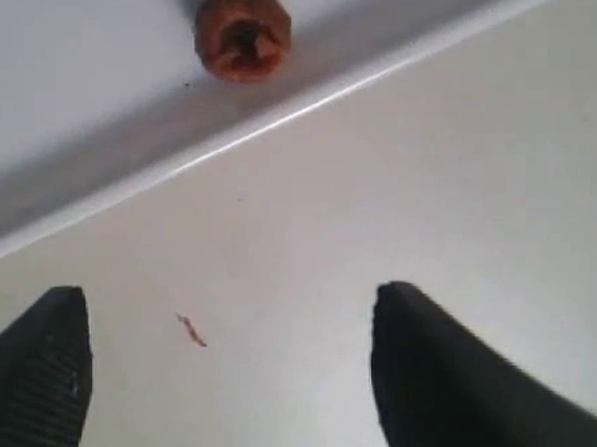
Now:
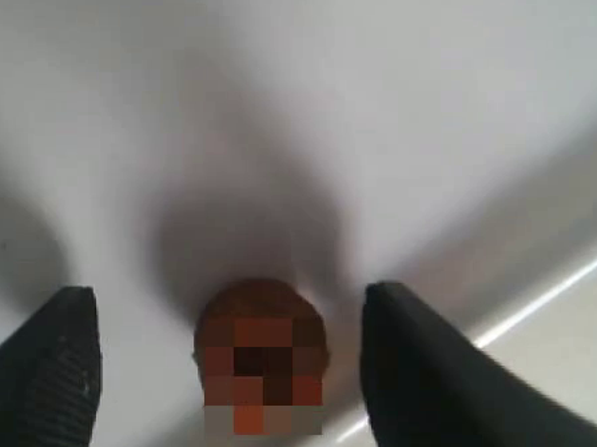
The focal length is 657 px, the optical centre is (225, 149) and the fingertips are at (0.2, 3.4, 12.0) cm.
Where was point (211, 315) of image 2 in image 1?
[205, 9]
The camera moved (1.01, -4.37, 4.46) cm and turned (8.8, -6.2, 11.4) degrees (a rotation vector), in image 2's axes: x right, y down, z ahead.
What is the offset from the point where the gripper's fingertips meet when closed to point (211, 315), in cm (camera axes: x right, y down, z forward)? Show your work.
Match in image 1: (205, 9)
Lens distortion: small
Corrected for the turn = (205, 9) rotated by (-8.8, 6.2, -11.4) degrees = (259, 111)
Shift in y = 111 − 315 = -204 px
Pixels from centre = 111 − 149 = -38 px
Depth = (focal length × move down − pixels from centre × move ahead) ÷ shift = (657 × (-4.37) − (-38) × 4.46) ÷ (-204) = (-2871.09 − (-169.48)) ÷ (-204) = -2701.61 ÷ (-204) = 13.2 cm
Right of the camera = (x − centre x) × depth ÷ focal length = (211 − 225) × 13.2 ÷ 657 = -0.3 cm
Down from the camera = (y − centre y) × depth ÷ focal length = (315 − 149) × 13.2 ÷ 657 = 3.3 cm
From the fingertips = (right, down, depth) − fingertips = (-0.3, 3.3, 13.2) − (0.2, 3.4, 12.0) = (-0.5, -0.1, 1.2) cm
Between the fingers? maybe
